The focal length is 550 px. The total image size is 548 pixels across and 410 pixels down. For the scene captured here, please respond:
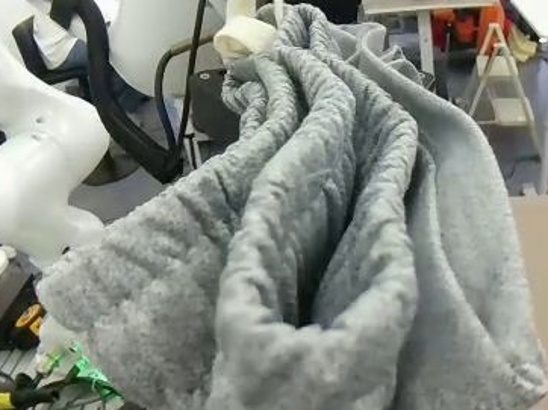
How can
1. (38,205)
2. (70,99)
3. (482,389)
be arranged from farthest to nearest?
(70,99) → (38,205) → (482,389)

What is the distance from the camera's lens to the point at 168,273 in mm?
93

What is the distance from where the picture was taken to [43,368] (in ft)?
2.461

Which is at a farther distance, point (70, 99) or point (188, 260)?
point (70, 99)

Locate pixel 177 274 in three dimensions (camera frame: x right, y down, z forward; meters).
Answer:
(-0.016, 0.012, 0.093)

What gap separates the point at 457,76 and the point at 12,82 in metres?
2.939

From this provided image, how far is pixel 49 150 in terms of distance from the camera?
0.642m

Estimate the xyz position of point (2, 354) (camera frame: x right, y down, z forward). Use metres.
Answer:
(-0.482, 0.264, 0.868)

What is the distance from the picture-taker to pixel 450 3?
1.874 metres

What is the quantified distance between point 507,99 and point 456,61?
0.842m

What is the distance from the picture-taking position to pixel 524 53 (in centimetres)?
333.2

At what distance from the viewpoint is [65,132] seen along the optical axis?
2.202 feet

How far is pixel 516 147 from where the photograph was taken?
2.555 metres

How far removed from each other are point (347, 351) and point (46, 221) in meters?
0.623

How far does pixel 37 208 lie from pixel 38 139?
0.293 feet

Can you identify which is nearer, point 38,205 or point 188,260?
point 188,260

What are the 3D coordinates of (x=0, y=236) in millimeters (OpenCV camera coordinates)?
(-327, 39, 603)

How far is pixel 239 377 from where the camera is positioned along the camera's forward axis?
7.6cm

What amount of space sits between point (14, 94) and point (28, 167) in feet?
0.343

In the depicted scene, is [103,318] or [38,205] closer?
[103,318]

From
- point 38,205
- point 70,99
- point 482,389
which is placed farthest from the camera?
point 70,99

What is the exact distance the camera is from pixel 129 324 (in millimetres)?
90
